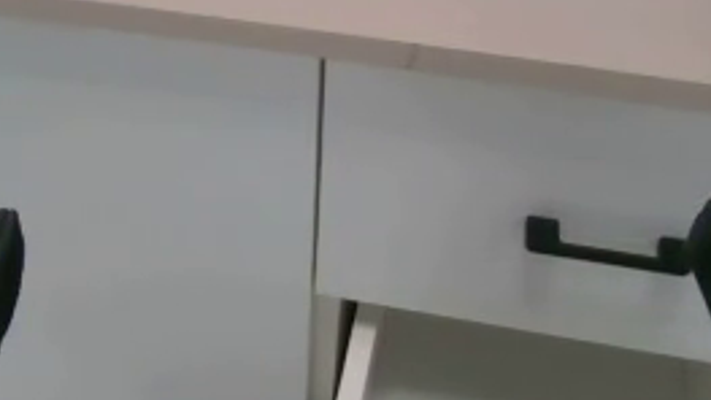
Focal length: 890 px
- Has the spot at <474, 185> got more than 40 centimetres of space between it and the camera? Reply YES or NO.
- YES
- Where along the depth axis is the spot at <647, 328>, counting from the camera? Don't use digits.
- Sixty-two centimetres
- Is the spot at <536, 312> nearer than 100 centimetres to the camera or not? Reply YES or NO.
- YES
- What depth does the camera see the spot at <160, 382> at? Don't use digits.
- Seventy-seven centimetres
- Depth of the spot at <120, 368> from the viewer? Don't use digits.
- Seventy-seven centimetres
